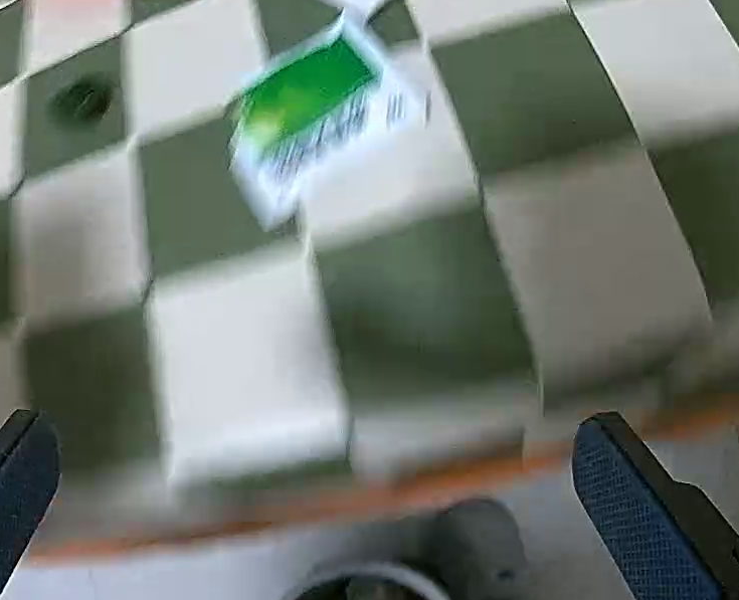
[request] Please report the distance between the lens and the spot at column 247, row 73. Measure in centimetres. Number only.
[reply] 27.6
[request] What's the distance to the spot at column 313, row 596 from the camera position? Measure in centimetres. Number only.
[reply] 76.8
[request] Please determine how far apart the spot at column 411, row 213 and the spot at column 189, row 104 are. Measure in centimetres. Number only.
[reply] 12.3
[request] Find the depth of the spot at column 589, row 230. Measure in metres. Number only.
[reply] 0.233
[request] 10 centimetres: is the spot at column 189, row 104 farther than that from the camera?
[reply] yes
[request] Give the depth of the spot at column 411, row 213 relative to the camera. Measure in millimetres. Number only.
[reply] 247
